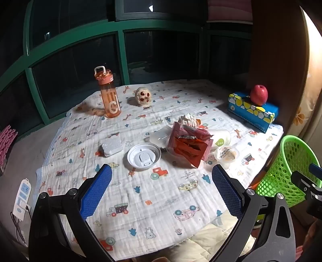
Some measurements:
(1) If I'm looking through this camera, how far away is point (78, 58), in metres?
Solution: 0.497m
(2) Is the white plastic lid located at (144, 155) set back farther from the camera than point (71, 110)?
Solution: no
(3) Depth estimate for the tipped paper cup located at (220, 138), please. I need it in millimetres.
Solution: 318mm
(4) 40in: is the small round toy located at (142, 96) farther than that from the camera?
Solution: no
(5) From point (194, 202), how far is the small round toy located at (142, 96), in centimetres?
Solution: 48.7cm
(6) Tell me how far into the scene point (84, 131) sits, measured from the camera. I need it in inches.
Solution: 18.5in
